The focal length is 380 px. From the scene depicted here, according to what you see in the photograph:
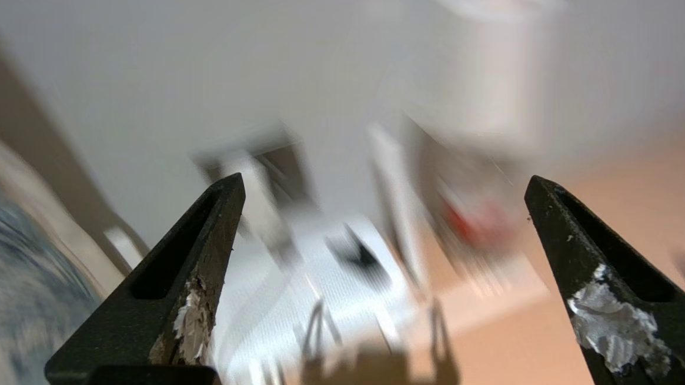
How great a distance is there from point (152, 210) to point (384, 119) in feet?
0.762

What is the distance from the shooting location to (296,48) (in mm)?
309

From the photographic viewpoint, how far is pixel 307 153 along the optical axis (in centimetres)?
36.9

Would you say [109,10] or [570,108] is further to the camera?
[570,108]

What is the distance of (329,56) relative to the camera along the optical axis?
322 millimetres

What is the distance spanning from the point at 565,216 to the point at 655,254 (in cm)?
38.2

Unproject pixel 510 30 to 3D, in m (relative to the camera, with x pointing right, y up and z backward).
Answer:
(0.113, 0.109, -0.253)

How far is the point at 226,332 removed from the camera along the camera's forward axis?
39.0 centimetres

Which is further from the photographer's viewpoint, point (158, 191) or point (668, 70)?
point (668, 70)

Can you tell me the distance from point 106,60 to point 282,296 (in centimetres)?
26.3

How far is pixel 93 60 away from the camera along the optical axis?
0.889 ft

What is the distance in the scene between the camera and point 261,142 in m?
0.347

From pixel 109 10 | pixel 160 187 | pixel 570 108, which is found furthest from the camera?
pixel 570 108

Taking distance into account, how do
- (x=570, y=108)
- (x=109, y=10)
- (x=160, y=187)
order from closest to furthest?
1. (x=109, y=10)
2. (x=160, y=187)
3. (x=570, y=108)

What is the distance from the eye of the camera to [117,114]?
0.969 feet

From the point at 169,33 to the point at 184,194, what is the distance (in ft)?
0.459

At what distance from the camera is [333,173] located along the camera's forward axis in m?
0.392

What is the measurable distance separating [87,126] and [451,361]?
0.363m

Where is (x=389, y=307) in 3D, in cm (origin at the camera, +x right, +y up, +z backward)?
(4.6, -11.4, -37.2)

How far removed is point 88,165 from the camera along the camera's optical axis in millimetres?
310

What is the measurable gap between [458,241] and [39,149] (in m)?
0.395

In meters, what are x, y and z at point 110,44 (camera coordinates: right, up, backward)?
(-0.161, 0.103, -0.269)

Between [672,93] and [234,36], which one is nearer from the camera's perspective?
[234,36]
